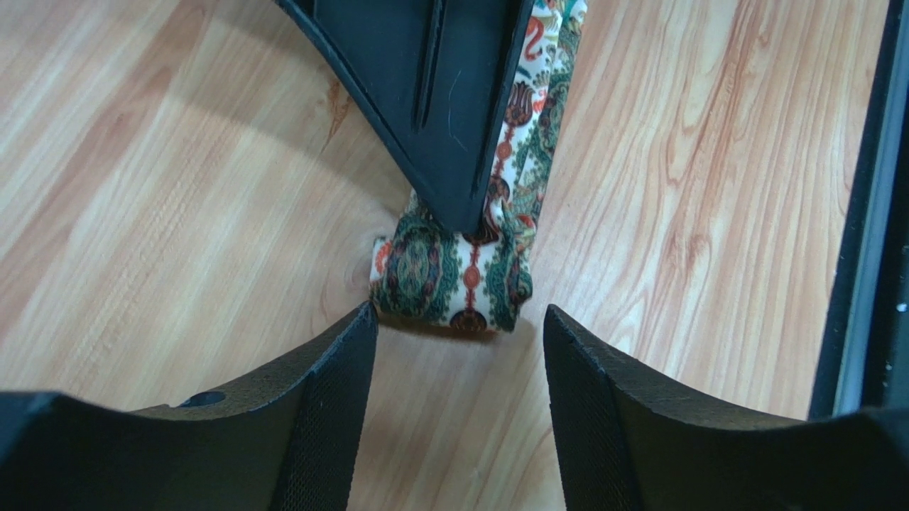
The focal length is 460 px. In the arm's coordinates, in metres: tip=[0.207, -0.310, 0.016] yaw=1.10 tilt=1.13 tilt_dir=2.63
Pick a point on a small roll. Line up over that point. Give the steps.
Small roll: at (454, 279)
Where the gripper would land: (458, 318)
Offset right in the image ≈ -0.002 m
Offset up in the image ≈ 0.011 m
Image right, in the arm's axes = (cos(yaw), sin(yaw)) = (cos(1.10), sin(1.10)) = (0.454, 0.891)
Image up, in the arm's axes = (-sin(yaw), cos(yaw)) = (-0.891, 0.454)
Move = offset right × image right + offset up × image up = -0.002 × (0.454, 0.891) + 0.011 × (-0.891, 0.454) = (-0.011, 0.003) m
New position = tip + move = (0.207, -0.310) + (-0.011, 0.003) = (0.196, -0.307) m
Distance to move = √((-0.011)² + 0.003²) = 0.011 m
Already lined up (within 0.02 m)? 0.011 < 0.02, so yes
